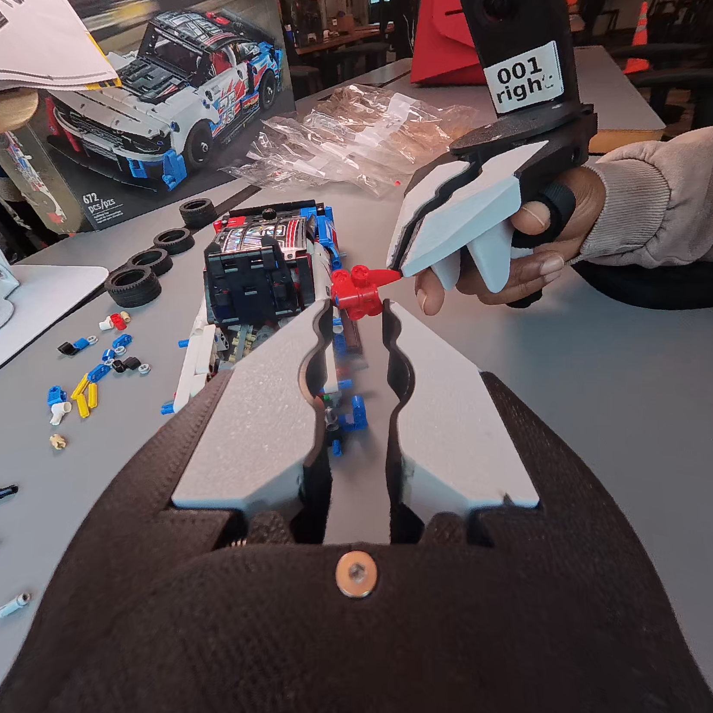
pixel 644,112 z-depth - 53.6 cm
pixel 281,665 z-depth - 4.4 cm
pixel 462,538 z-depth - 6.0 cm
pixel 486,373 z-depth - 9.5 cm
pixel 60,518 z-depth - 19.7 cm
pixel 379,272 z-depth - 13.9 cm
